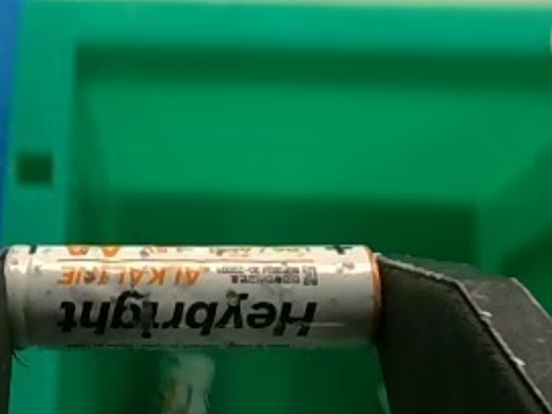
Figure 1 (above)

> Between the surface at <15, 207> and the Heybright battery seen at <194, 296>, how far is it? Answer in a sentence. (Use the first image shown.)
A string stretched from the Heybright battery seen at <194, 296> to the surface at <15, 207> would measure 3.7cm.
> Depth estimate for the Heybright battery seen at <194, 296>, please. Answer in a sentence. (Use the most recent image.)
From the lens, the Heybright battery seen at <194, 296> is about 9.7cm away.
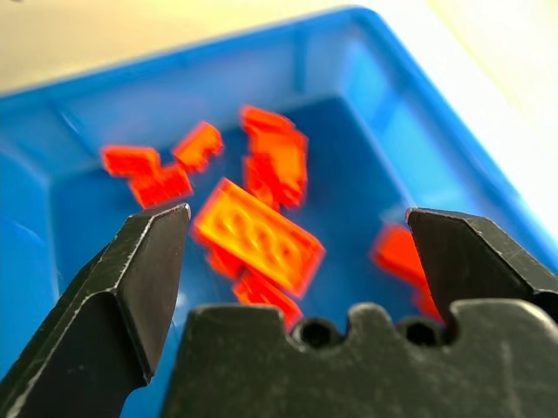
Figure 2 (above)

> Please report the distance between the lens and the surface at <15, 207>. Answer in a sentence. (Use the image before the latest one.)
Seen from the camera, the surface at <15, 207> lies at a depth of 11.7cm.
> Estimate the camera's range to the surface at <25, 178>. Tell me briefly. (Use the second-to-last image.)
The surface at <25, 178> is at a depth of 11.9cm.
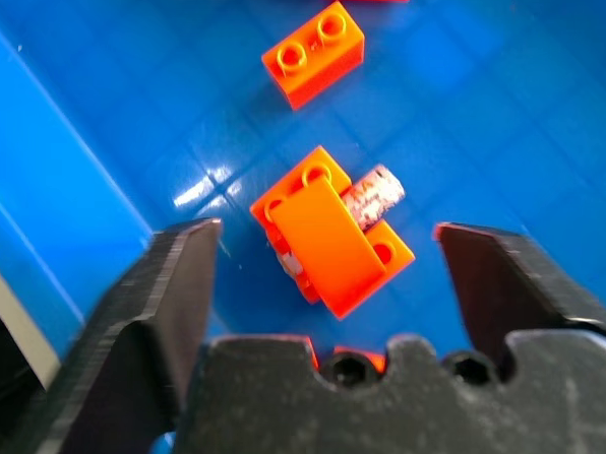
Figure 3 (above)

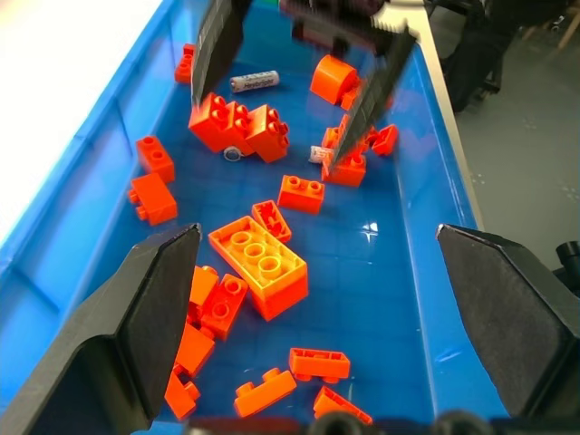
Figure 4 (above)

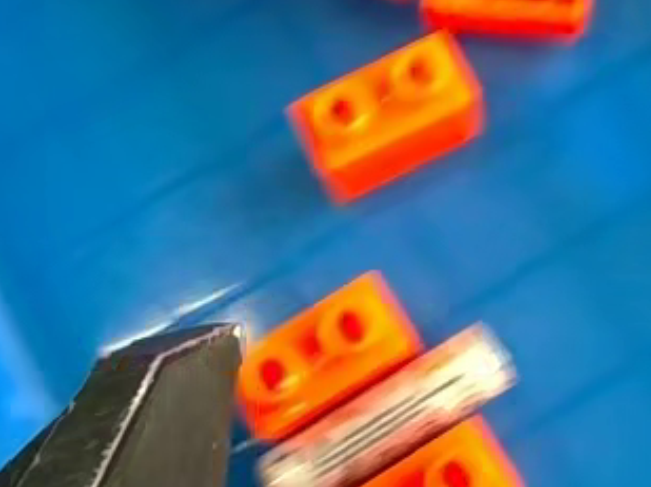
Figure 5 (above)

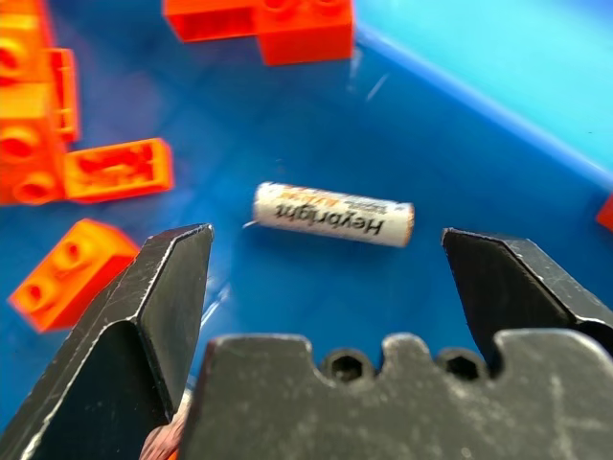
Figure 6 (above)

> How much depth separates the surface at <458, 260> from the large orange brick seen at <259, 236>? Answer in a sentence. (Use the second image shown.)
How much farther the large orange brick seen at <259, 236> is than the surface at <458, 260> from the camera: 9.3cm.
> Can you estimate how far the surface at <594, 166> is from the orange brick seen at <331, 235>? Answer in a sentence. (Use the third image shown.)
Going straight from the orange brick seen at <331, 235> to the surface at <594, 166> covers 9.6cm.
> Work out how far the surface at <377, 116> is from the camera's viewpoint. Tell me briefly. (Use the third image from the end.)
The depth of the surface at <377, 116> is 16.4cm.
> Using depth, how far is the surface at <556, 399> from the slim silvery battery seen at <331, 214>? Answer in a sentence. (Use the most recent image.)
The actual distance between the surface at <556, 399> and the slim silvery battery seen at <331, 214> is close to 7.5cm.
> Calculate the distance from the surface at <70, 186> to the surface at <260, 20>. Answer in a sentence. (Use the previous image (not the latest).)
As the crow flies, the surface at <70, 186> to the surface at <260, 20> is 5.2cm.
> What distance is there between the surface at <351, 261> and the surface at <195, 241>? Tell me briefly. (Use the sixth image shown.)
The surface at <351, 261> and the surface at <195, 241> are 5.2cm apart.
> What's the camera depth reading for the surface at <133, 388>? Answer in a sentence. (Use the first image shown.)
The distance between the camera and the surface at <133, 388> comes out to 18.3cm.
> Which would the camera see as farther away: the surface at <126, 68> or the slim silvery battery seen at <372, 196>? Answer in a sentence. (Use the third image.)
Between the surface at <126, 68> and the slim silvery battery seen at <372, 196>, the more distant from the lens is the surface at <126, 68>.
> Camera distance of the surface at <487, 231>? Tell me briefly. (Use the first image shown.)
The camera is separated from the surface at <487, 231> by 20.5cm.
